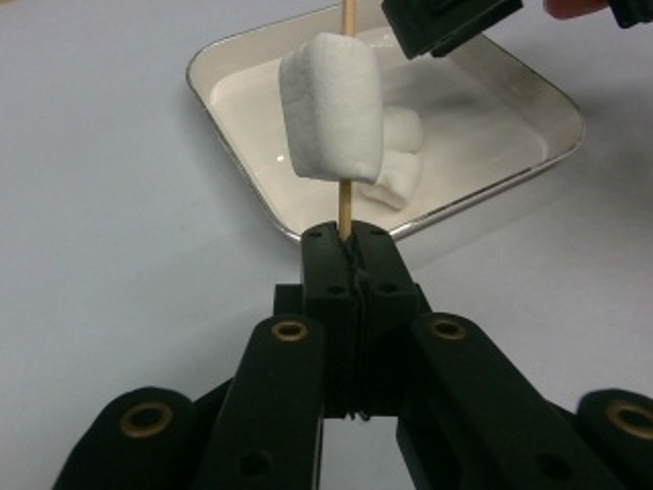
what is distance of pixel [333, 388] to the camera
Approximately 7.8 centimetres
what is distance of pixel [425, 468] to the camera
Approximately 6.6 centimetres
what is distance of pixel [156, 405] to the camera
Approximately 5.8 centimetres
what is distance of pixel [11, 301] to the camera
Approximately 16.7 centimetres
